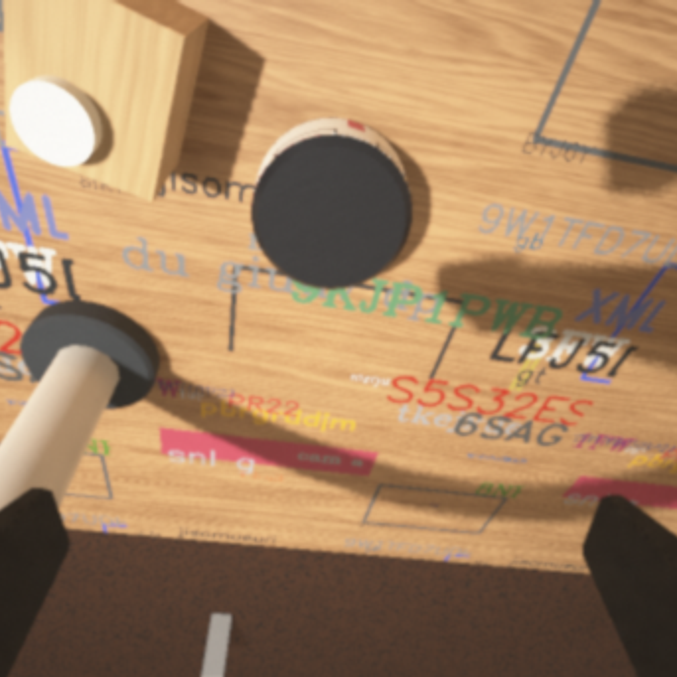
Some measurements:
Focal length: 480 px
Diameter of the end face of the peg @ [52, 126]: 0.03 metres
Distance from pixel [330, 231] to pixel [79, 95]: 0.12 metres
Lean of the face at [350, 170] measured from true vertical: 90°
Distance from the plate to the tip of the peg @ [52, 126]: 0.01 metres
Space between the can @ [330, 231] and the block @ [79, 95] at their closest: 0.04 metres
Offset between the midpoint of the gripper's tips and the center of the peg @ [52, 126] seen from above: 0.11 metres
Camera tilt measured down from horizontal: 51°
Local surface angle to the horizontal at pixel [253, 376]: 0°
